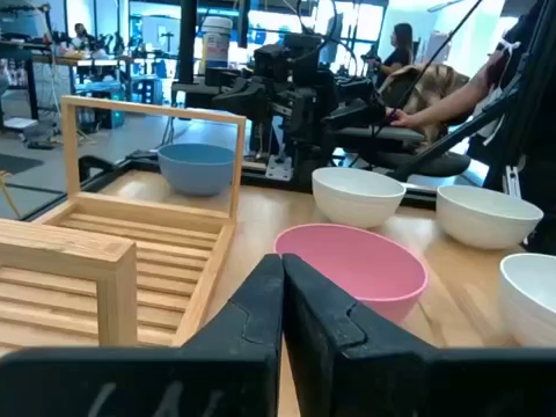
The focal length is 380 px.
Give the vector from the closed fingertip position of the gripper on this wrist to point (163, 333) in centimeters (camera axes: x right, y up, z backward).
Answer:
(-10.4, -9.2, -21.9)

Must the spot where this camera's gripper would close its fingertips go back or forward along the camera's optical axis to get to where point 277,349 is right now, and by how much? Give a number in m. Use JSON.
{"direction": "back", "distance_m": 0.047}

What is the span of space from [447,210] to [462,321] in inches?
9.11

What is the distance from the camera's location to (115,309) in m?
0.141

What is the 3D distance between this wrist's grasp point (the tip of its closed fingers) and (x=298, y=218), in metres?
0.530

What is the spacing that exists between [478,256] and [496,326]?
7.29 inches

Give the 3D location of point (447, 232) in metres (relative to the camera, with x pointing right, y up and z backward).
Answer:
(0.272, -0.038, -0.624)

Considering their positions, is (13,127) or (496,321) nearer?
(496,321)

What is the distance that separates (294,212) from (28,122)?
385.6 cm

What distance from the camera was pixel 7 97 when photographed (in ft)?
12.193

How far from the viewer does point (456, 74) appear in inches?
67.89

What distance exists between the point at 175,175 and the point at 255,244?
217 millimetres

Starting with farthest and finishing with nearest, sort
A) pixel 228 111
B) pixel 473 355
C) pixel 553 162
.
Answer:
pixel 553 162, pixel 228 111, pixel 473 355

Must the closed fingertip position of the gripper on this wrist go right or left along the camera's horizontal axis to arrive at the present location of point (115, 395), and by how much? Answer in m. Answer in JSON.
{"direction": "left", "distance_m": 0.016}

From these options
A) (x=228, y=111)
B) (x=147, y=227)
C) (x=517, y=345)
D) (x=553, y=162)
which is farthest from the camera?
(x=553, y=162)

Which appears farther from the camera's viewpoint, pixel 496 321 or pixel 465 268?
pixel 465 268

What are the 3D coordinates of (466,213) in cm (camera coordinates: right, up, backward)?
(28.0, -0.8, -58.1)

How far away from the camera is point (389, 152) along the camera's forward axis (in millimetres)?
1187

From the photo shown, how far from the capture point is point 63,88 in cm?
363.2

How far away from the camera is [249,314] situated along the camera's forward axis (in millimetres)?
71

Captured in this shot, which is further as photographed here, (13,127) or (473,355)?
(13,127)

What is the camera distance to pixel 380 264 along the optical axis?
40.2cm

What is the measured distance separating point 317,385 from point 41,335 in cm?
32.2

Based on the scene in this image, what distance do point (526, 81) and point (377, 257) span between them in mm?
483

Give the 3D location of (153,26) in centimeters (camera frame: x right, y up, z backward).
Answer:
(-136.2, 199.1, -398.6)

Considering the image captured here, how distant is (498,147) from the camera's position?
0.733 meters

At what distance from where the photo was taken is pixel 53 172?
2.798 m
